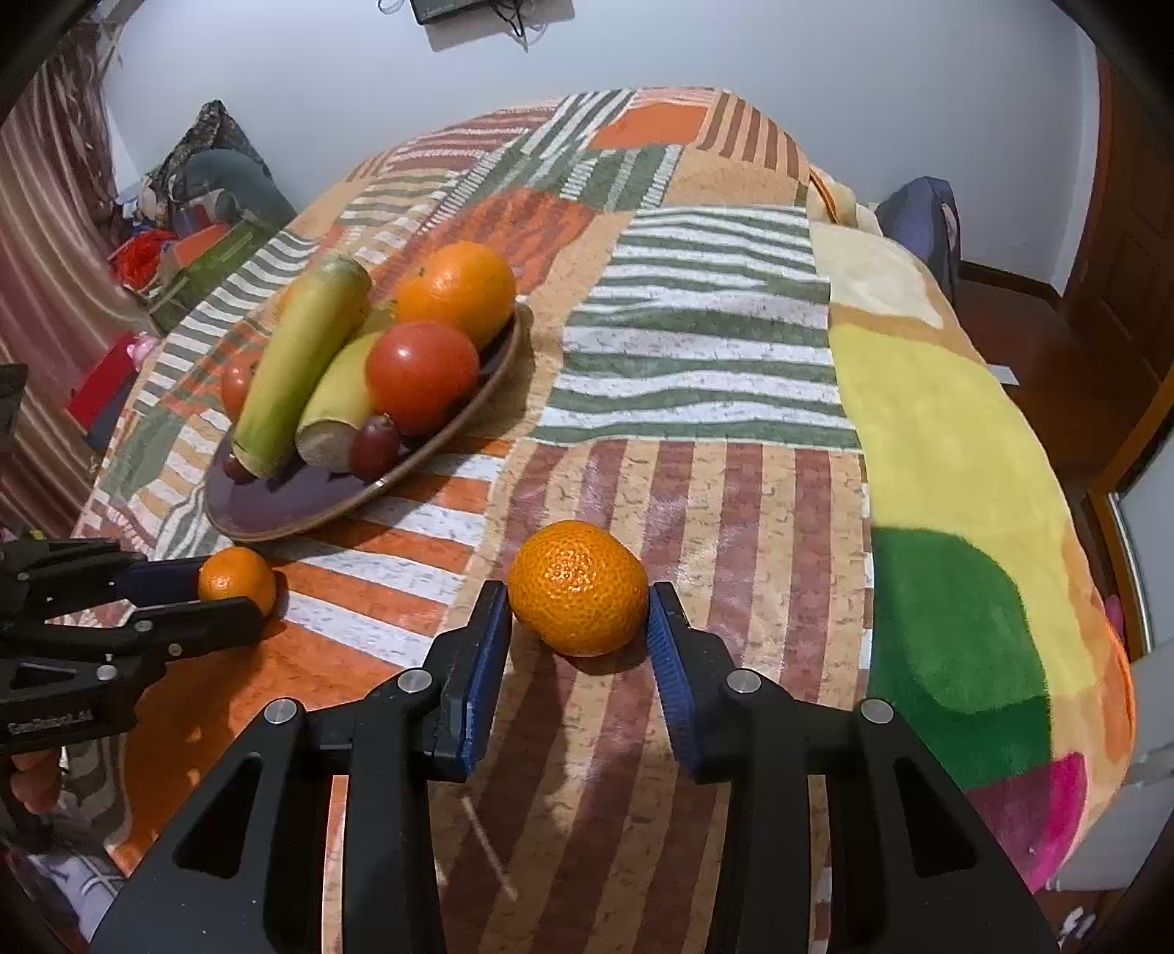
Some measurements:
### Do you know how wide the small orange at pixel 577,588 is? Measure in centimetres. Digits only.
3.8

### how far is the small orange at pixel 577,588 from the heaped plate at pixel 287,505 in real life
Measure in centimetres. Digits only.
15.5

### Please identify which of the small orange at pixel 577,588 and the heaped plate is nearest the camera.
small orange

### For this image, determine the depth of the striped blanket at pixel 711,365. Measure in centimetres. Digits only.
19.1

